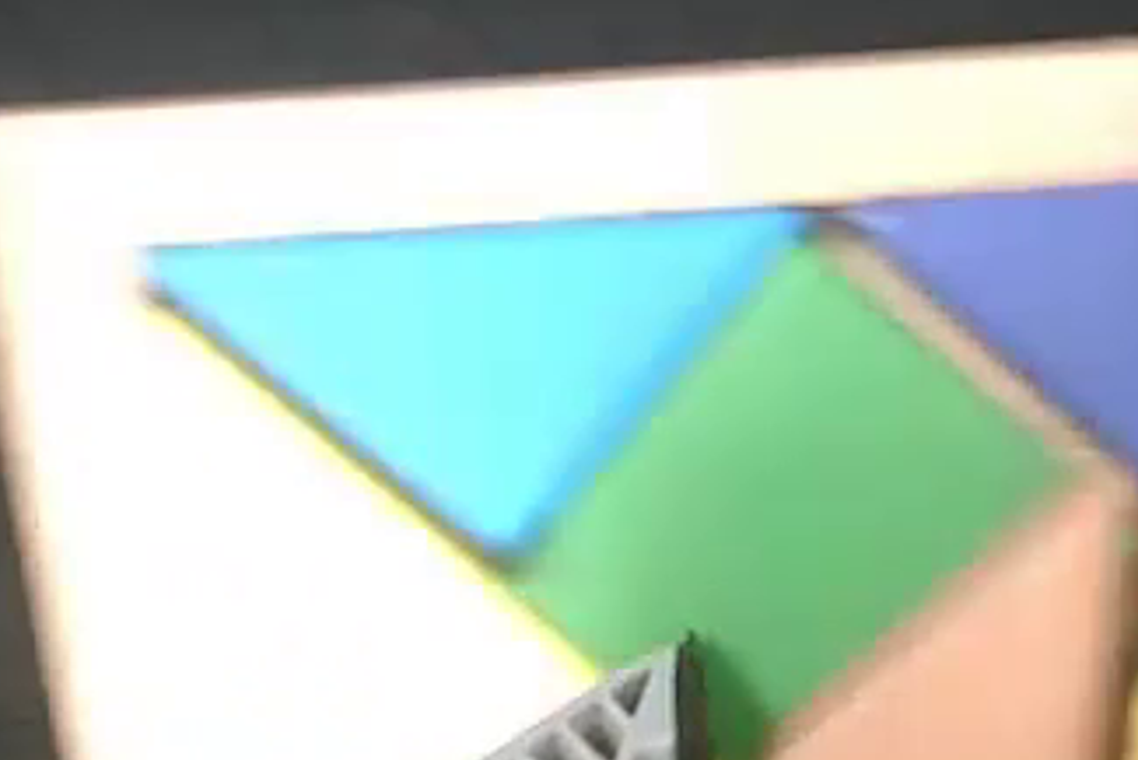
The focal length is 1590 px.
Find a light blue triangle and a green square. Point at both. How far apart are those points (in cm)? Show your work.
Light blue triangle: pixel (481, 358), depth ≈ 12.3 cm
Green square: pixel (824, 471), depth ≈ 12.5 cm
Gap across the image ≈ 2.8 cm
Depth gap = 12.5 − 12.3 = 0.2 cm
Straight-line distance = √(gap across the image² + depth gap²) = √(2.8² + 0.2²) = 2.8 cm
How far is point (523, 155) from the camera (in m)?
0.12
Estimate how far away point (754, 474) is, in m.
0.12
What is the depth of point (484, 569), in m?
0.13
